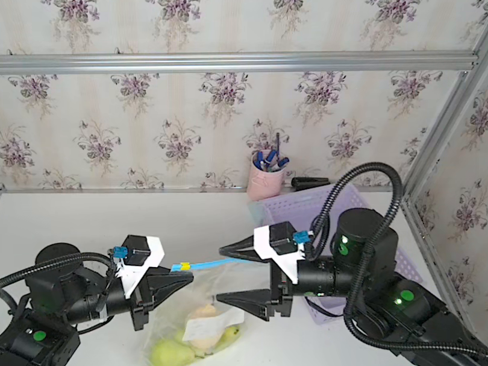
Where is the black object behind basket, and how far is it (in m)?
(299, 183), 1.244 m
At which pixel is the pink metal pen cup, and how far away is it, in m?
(261, 184), 1.150 m
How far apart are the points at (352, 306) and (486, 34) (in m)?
0.772
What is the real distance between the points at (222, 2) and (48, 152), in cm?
57.9
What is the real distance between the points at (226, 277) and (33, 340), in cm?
29.9
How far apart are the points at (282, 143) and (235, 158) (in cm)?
13.0
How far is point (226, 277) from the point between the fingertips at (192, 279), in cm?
6.6
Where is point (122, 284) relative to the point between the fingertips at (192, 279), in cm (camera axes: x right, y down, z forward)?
-9.8, 0.2, -4.9
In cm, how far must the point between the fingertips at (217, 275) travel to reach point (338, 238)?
17.4
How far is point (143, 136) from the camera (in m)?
1.144
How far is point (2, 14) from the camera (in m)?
0.902
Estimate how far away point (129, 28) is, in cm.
93.3
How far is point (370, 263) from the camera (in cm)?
51.2
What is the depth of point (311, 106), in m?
1.087
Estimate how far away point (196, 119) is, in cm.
111.3
